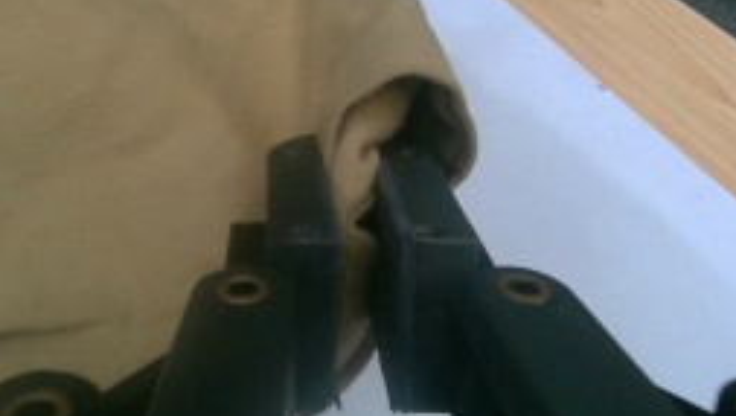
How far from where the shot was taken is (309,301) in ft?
0.252

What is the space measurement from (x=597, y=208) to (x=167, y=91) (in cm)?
20.9

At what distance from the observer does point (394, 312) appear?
0.267 ft

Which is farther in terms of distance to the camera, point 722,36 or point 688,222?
point 722,36

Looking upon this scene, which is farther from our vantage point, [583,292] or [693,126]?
[693,126]

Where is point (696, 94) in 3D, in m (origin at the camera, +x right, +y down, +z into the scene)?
(0.174, -0.062, 0.357)

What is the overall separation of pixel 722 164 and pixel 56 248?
1.024ft

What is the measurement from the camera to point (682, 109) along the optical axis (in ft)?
1.158

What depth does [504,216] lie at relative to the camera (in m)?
0.300

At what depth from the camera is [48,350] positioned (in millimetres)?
146

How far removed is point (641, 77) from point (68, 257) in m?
0.319

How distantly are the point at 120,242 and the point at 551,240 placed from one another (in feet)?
0.646

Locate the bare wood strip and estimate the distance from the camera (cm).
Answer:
(690,80), 36.3 cm

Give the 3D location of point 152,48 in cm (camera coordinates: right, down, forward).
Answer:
(-6.3, -4.7, 17.5)

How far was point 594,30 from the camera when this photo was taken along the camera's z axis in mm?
383

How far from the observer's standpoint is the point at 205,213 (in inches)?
6.62

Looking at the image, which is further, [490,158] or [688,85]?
[688,85]

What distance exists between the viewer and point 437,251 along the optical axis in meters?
0.077
